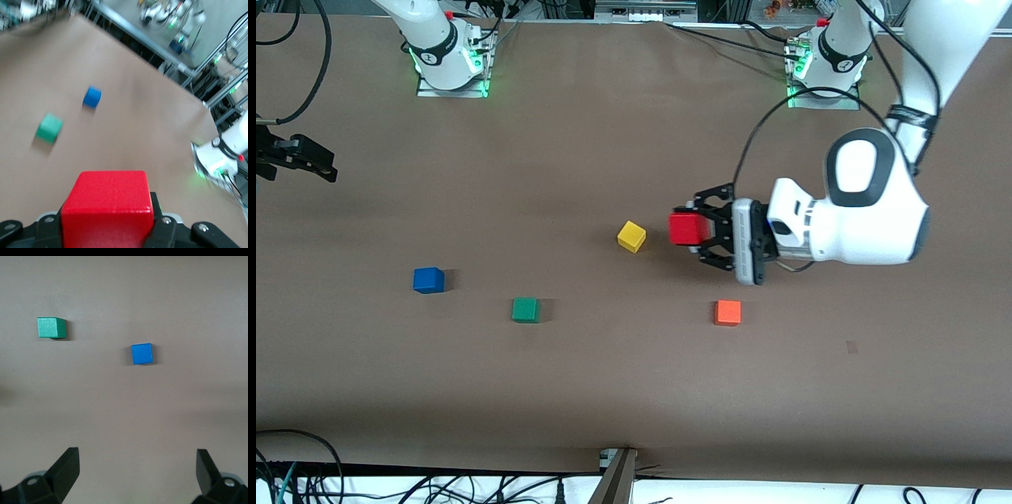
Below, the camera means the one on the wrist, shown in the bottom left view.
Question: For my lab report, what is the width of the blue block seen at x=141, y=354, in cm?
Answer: 5.1 cm.

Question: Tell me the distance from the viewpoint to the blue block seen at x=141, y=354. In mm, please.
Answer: 504 mm.

